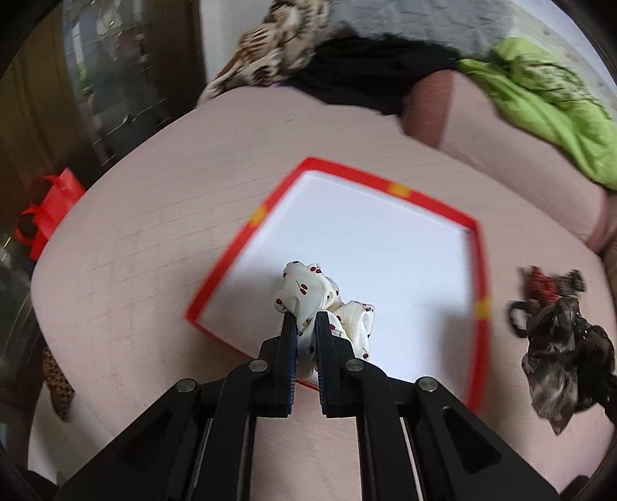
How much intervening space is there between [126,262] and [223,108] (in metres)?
0.46

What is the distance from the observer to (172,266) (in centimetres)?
22.9

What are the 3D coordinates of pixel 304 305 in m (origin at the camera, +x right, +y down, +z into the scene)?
(-0.001, 0.024, 0.121)

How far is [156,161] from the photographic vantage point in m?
0.36

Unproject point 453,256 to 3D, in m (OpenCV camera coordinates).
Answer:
(0.186, -0.003, 0.259)

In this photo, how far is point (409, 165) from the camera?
0.39 metres

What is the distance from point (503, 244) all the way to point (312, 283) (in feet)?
1.17

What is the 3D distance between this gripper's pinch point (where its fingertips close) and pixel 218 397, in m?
0.07

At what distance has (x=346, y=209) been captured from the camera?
0.29m

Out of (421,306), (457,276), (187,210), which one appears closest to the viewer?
(421,306)

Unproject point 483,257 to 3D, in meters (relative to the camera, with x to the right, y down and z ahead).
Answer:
(0.215, -0.001, 0.231)

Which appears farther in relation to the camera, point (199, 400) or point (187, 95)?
point (187, 95)

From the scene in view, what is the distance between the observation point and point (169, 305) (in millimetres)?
201

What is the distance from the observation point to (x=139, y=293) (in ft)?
0.68

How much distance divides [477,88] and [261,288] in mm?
667

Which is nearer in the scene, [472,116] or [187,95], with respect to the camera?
[472,116]

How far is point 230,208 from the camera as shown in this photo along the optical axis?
28.4cm

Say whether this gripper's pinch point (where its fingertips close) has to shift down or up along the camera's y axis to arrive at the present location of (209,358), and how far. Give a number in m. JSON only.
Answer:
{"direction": "down", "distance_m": 0.051}

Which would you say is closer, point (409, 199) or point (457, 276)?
point (457, 276)

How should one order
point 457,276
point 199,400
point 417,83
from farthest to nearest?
point 417,83
point 457,276
point 199,400

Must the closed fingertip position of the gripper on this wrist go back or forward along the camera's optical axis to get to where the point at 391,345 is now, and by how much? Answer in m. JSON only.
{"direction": "forward", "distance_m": 0.062}

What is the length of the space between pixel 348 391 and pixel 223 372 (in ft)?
0.46

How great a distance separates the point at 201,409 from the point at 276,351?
3.9cm

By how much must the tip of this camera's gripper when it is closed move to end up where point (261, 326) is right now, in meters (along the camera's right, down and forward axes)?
(-0.038, 0.023, 0.063)

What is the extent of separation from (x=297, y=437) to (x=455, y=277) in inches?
9.31

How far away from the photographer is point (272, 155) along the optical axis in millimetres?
361

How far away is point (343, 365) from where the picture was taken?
0.256ft
